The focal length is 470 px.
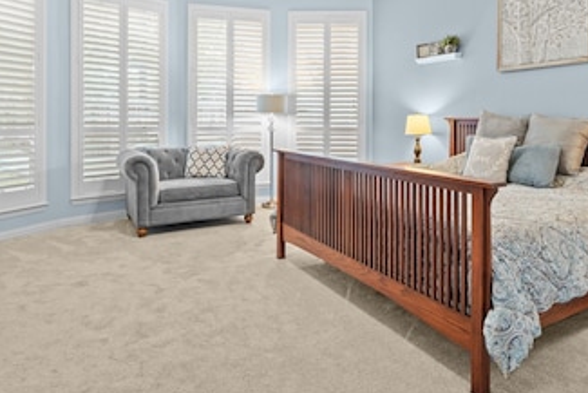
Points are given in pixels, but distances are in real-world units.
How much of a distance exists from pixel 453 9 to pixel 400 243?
315 cm

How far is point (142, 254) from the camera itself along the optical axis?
4.00m

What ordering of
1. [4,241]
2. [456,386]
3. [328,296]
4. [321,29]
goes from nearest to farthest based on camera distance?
[456,386], [328,296], [4,241], [321,29]

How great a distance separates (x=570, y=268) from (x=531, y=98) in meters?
2.13

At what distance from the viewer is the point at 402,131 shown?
5542 millimetres

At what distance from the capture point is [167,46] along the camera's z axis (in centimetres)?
542

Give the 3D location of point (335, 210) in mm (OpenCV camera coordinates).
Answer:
(286, 75, 3208)

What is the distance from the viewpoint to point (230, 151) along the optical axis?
5.18 meters

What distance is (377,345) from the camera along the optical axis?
2.46 m

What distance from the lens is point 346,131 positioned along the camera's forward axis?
6.04 metres

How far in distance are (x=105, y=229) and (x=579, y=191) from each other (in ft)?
13.6

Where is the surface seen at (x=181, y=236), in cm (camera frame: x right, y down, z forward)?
(-102, 33, 454)

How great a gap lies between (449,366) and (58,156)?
13.7ft

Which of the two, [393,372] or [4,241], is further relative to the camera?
[4,241]

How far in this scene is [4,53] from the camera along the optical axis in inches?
166

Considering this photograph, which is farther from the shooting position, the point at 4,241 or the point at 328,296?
the point at 4,241

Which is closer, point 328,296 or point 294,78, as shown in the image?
point 328,296

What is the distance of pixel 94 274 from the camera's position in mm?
3552

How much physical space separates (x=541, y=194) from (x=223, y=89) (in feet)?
13.2

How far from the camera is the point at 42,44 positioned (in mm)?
4477

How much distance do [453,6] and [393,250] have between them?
316cm

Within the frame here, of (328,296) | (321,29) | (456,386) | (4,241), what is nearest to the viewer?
(456,386)

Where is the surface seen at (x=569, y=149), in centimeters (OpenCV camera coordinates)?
(195, -34, 325)
